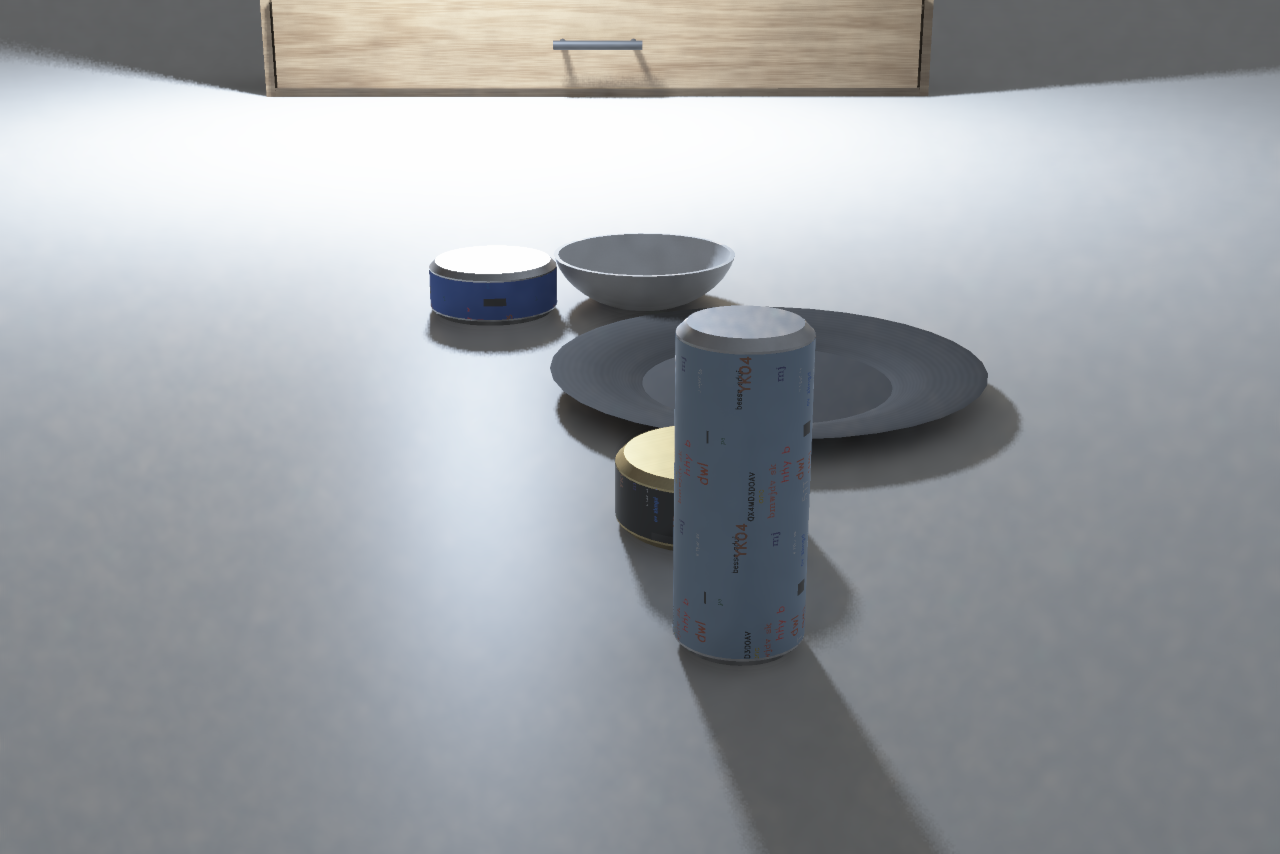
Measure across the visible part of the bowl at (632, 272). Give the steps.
Physical size ≈ 10.9 cm
Edge pixels: (562, 272), (726, 272)
Size in pixels = 726 − 562 = 164 px
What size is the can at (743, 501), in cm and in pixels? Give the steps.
Physical size ≈ 14.0 cm
Edge pixels: (742, 665), (745, 305)
Size in pixels = √((745 − 742)² + (665 − 305)²) = 360 px
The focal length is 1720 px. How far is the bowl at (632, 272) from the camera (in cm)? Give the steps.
Depth = focal length × physical size ÷ size in pixels = 1720 × 10.9 ÷ 164 = 114.3 cm
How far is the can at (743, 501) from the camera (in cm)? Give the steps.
Depth = focal length × physical size ÷ size in pixels = 1720 × 14.0 ÷ 360 = 66.9 cm
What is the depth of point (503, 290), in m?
1.110
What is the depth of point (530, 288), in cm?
111.8
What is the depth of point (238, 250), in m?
1.313
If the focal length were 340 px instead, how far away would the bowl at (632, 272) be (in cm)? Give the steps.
Depth = focal length × physical size ÷ size in pixels = 340 × 10.9 ÷ 164 = 22.6 cm
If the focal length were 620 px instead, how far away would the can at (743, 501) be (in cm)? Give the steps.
Depth = focal length × physical size ÷ size in pixels = 620 × 14.0 ÷ 360 = 24.1 cm
